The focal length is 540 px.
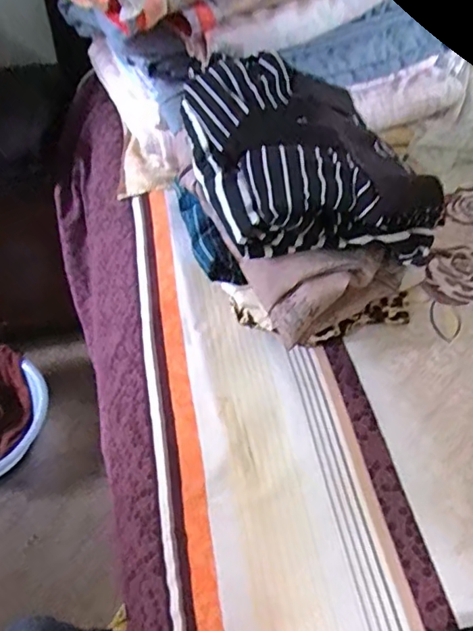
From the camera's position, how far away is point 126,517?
543 millimetres

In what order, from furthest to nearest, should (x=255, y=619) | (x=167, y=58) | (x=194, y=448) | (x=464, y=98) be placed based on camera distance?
(x=464, y=98) → (x=167, y=58) → (x=194, y=448) → (x=255, y=619)

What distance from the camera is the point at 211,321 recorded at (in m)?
0.614

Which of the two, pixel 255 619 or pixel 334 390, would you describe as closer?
pixel 255 619

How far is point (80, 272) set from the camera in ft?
3.336

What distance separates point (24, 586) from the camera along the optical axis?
41.03 inches

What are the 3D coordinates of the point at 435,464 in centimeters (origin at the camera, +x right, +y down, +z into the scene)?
(17.9, 13.4, 48.4)

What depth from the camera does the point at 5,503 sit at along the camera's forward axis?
113.5cm

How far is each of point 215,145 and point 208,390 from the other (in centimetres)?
26.0

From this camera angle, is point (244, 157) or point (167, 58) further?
point (167, 58)

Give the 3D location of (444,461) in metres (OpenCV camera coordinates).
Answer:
(0.189, 0.133, 0.486)

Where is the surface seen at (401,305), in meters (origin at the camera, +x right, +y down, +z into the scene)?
(0.183, -0.011, 0.597)

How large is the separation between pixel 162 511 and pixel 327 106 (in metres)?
0.472

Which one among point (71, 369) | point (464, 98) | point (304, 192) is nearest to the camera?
point (304, 192)

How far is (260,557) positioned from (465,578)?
0.159 meters

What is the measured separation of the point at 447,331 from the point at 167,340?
0.312 metres

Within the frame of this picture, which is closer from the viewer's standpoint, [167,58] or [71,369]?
[167,58]

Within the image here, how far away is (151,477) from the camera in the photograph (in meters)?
0.530

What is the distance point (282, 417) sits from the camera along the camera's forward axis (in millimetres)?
528

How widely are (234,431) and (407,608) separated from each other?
0.209m

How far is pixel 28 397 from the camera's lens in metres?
1.210

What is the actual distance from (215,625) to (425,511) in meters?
0.195

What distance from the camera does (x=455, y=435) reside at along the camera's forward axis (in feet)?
1.656
